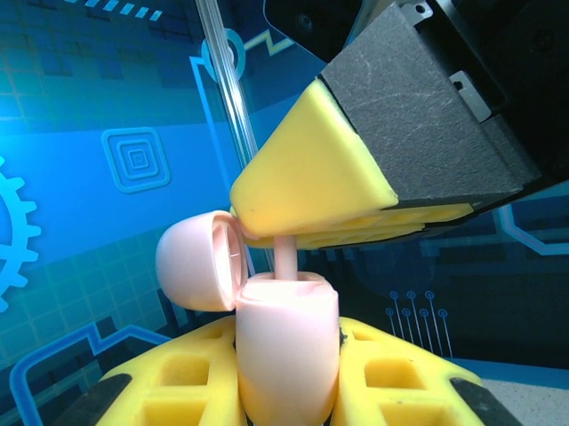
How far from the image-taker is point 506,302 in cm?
61.4

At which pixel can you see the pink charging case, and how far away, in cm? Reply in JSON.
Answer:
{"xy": [284, 355], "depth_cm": 6.1}

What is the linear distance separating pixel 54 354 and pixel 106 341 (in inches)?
2.85

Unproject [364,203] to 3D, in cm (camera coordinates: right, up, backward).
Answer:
(1.7, 0.2, -7.5)

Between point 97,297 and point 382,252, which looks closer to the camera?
point 97,297

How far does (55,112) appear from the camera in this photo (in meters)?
0.537

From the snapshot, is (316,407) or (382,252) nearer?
(316,407)

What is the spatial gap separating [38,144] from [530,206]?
2.544ft

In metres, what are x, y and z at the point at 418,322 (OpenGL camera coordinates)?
(0.280, -0.230, -0.719)

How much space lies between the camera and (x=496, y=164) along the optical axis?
0.263ft

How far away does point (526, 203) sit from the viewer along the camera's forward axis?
560 millimetres

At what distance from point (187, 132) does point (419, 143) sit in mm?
715

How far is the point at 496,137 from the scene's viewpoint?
8.7cm

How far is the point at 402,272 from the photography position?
0.713 meters

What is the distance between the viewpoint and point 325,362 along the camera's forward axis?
63 mm

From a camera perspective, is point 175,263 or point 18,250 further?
point 18,250

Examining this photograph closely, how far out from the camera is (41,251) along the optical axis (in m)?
0.496

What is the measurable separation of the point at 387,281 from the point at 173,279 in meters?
0.719
